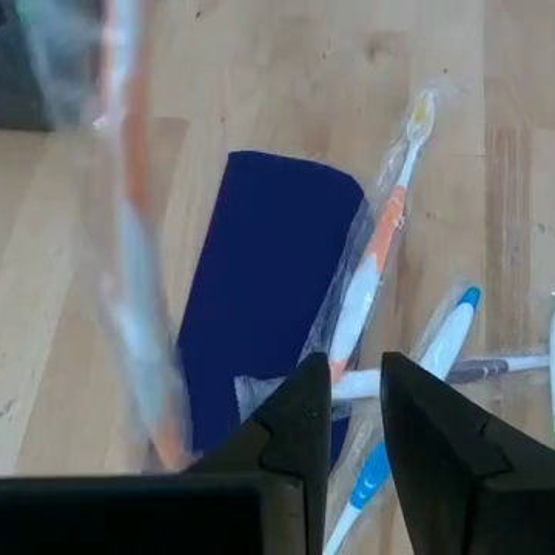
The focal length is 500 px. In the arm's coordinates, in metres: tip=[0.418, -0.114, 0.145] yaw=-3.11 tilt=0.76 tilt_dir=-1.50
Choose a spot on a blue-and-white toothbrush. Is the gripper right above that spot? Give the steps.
Blue-and-white toothbrush: at (375, 467)
Where the gripper would land: (340, 442)
Offset right in the image ≈ 0.016 m
Offset up in the image ≈ -0.012 m
Image right, in the arm's axes = (cos(yaw), sin(yaw)) = (cos(-3.11), sin(-3.11)) = (-1.000, -0.032)
Image up, in the arm's axes = (-sin(yaw), cos(yaw)) = (0.032, -1.000)
Move = offset right × image right + offset up × image up = 0.016 × (-1.000, -0.032) + (-0.012) × (0.032, -1.000) = (-0.016, 0.011) m
Target = tip + move = (0.418, -0.114) + (-0.016, 0.011) = (0.402, -0.103) m
Distance to move = √((-0.016)² + 0.011²) = 0.019 m
Lined up (within 0.02 m)? 0.019 < 0.02, so yes
